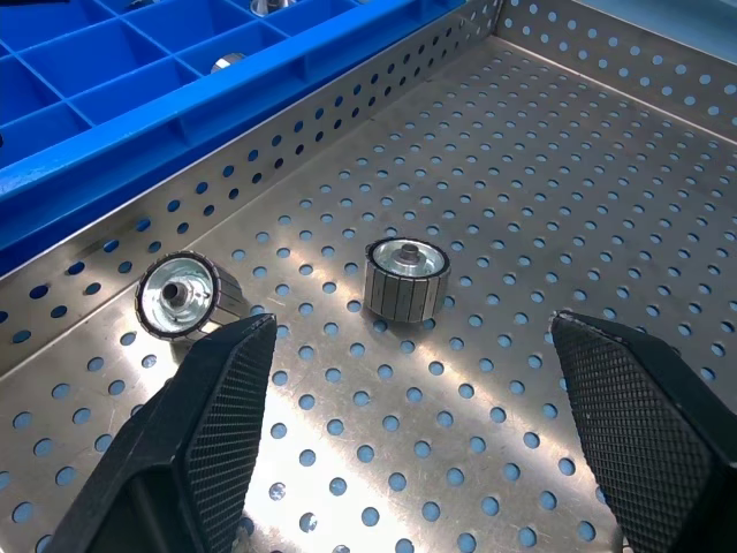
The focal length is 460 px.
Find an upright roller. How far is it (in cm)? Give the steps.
Position in the image: (405, 278)
Opposite edges: (402, 323), (410, 239)
Size in the image = √((410 − 402)² + (323 − 239)²) = 84 px
Actual size ≈ 3.8 cm
Distance = focal length × actual size / size in the image = 460 × 3.8 / 84 = 20.8 cm
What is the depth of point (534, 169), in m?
0.284
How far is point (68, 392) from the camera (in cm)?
18.2
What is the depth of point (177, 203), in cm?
20.8
